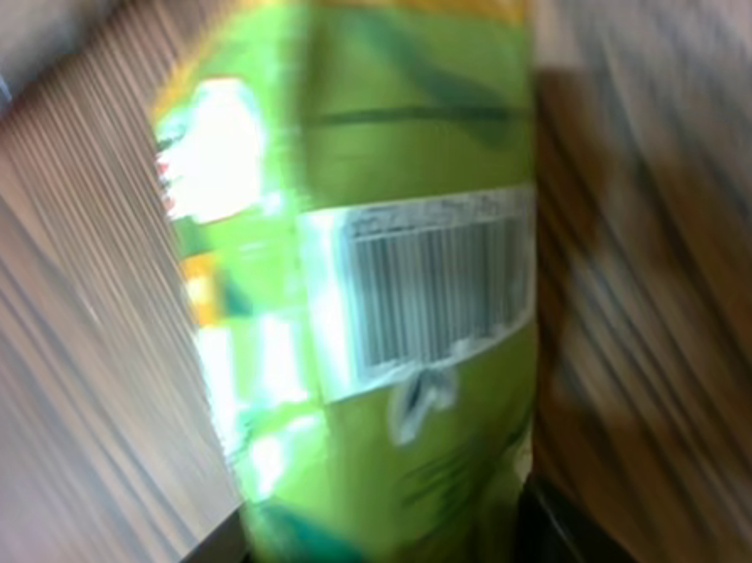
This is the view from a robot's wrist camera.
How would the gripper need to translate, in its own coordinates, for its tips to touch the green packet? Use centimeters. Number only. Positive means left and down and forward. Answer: [0.7, -6.5, -1.1]
